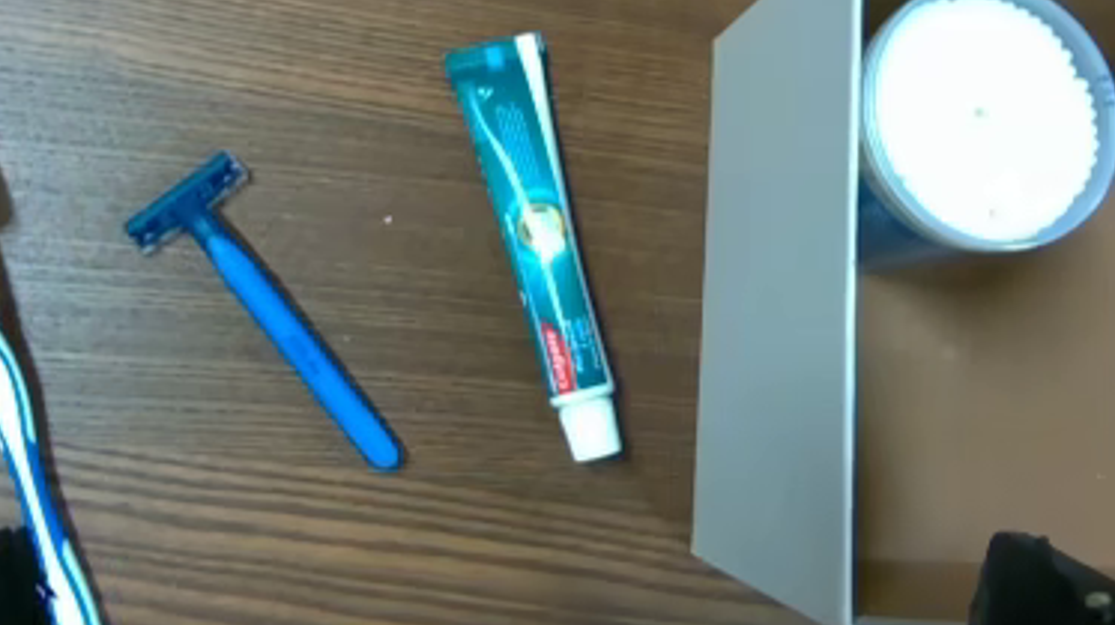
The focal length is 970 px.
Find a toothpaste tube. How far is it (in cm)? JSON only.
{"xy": [494, 70], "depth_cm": 33.0}
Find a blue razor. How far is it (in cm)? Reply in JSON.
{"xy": [183, 207], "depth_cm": 30.5}
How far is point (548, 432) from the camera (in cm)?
32.6
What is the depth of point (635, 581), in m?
0.323
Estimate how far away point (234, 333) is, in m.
0.314
